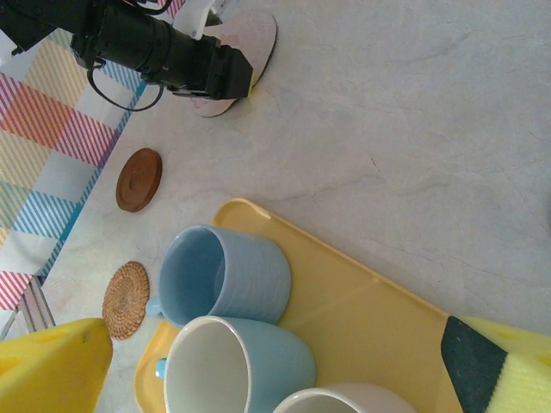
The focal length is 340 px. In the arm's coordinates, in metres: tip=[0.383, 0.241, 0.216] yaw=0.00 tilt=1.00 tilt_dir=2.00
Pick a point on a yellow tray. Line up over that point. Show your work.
Yellow tray: pixel (370, 331)
Spot straight below the gripper: (426, 346)
Gap right in the image ~ -0.040 m
Gap up in the image ~ 0.012 m
Image right, in the arm's axes = (cos(yaw), sin(yaw)) = (cos(0.00), sin(0.00)) = (1.000, 0.000)
Image up, in the arm's axes = (-sin(yaw), cos(yaw)) = (0.000, 1.000)
Move = gap right * image right + gap up * image up = -0.040 * (1.000, 0.000) + 0.012 * (0.000, 1.000) = (-0.040, 0.012) m
New position = tip + move = (0.383, 0.241) + (-0.040, 0.012) = (0.343, 0.253) m
Distance to move = sqrt((-0.040)**2 + 0.012**2) = 0.042 m
Lined up to begin with (within 0.02 m)? 0.042 >= 0.02, so no
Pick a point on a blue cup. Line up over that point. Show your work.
Blue cup: pixel (203, 261)
Spot straight below the gripper: (426, 346)
Gap right in the image ~ -0.197 m
Gap up in the image ~ 0.086 m
Image right, in the arm's axes = (cos(yaw), sin(yaw)) = (cos(0.00), sin(0.00)) = (1.000, 0.000)
Image up, in the arm's axes = (-sin(yaw), cos(yaw)) = (0.000, 1.000)
Move = gap right * image right + gap up * image up = -0.197 * (1.000, 0.000) + 0.086 * (0.000, 1.000) = (-0.197, 0.086) m
New position = tip + move = (0.383, 0.241) + (-0.197, 0.086) = (0.186, 0.327) m
Distance to move = sqrt((-0.197)**2 + 0.086**2) = 0.215 m
Lined up to begin with (within 0.02 m)? 0.215 >= 0.02, so no
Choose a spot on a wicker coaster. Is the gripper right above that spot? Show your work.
Wicker coaster: pixel (126, 294)
Spot straight below the gripper: (426, 346)
Gap right in the image ~ -0.388 m
Gap up in the image ~ 0.077 m
Image right, in the arm's axes = (cos(yaw), sin(yaw)) = (cos(0.00), sin(0.00)) = (1.000, 0.000)
Image up, in the arm's axes = (-sin(yaw), cos(yaw)) = (0.000, 1.000)
Move = gap right * image right + gap up * image up = -0.388 * (1.000, 0.000) + 0.077 * (0.000, 1.000) = (-0.388, 0.077) m
New position = tip + move = (0.383, 0.241) + (-0.388, 0.077) = (-0.005, 0.318) m
Distance to move = sqrt((-0.388)**2 + 0.077**2) = 0.396 m
Lined up (within 0.02 m)? 0.396 >= 0.02, so no
